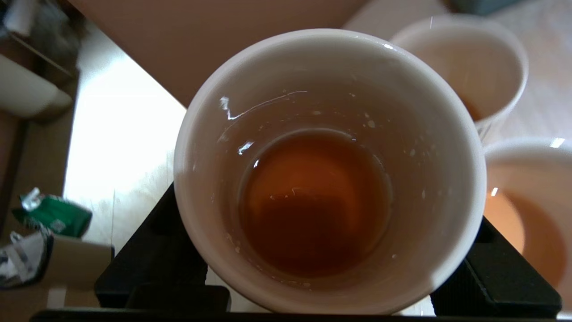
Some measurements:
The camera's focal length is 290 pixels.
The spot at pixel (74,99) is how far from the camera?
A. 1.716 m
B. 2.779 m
A. 1.716 m
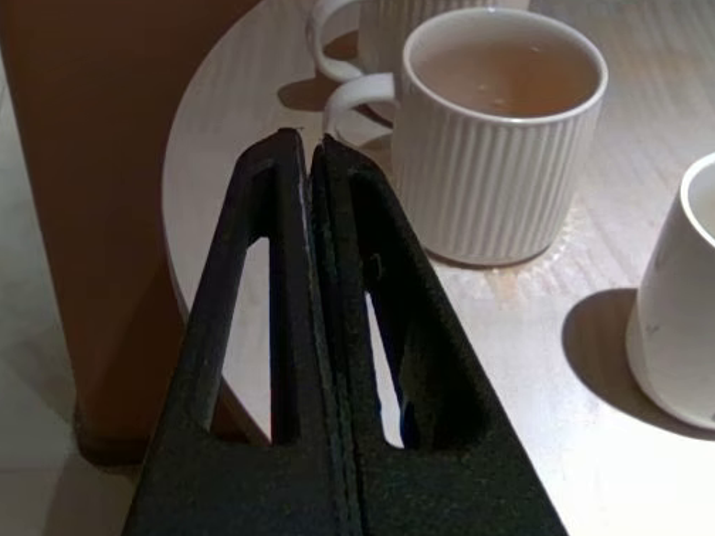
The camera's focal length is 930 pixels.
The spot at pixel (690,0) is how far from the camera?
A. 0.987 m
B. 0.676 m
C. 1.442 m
B. 0.676 m
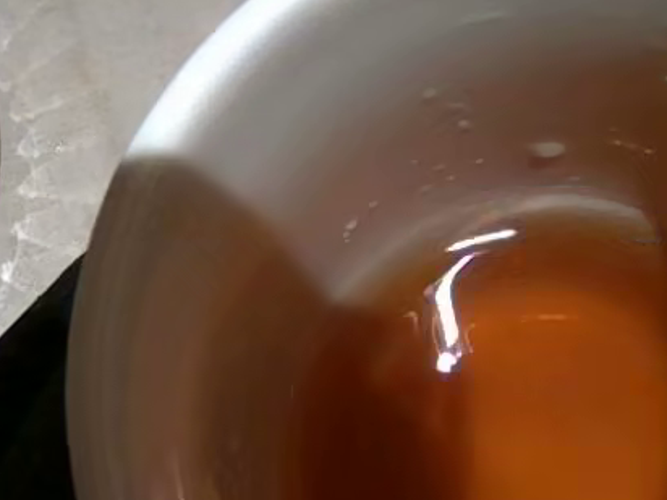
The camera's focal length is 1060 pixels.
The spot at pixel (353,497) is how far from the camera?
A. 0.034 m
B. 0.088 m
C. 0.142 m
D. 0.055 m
C. 0.142 m
